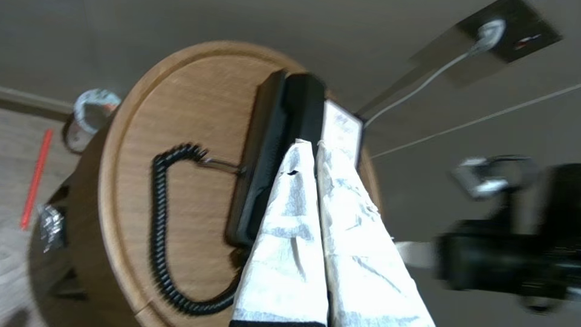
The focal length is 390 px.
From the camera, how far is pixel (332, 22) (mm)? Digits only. 626
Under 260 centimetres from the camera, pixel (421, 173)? yes
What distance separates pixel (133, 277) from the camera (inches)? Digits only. 13.9
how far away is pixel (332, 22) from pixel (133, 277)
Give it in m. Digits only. 0.476
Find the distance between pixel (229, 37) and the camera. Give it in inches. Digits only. 26.0
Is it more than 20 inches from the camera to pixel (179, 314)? no
